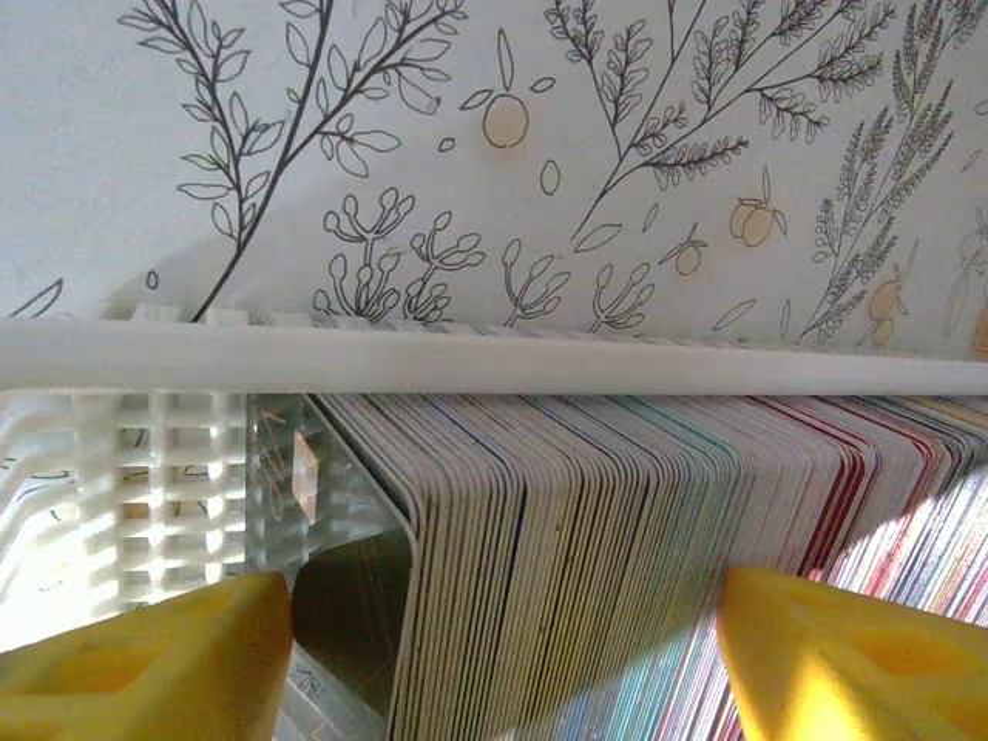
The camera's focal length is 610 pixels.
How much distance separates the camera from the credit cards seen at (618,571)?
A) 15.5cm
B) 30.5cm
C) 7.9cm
C
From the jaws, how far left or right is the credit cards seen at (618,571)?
Right 1.5cm
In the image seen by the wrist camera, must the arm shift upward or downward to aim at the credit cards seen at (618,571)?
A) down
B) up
B
